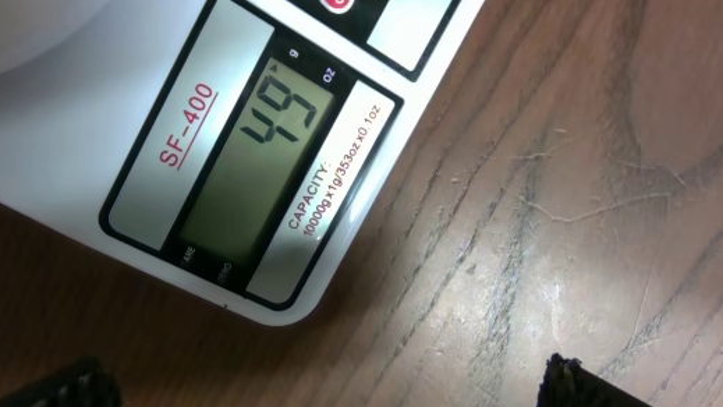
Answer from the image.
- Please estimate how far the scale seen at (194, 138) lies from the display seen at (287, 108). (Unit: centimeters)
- 2.6cm
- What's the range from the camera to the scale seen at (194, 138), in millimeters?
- 118mm
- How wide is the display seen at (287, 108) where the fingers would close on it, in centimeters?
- 2.0cm
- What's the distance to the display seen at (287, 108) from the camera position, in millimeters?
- 121mm
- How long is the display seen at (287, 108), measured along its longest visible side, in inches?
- 2.1in
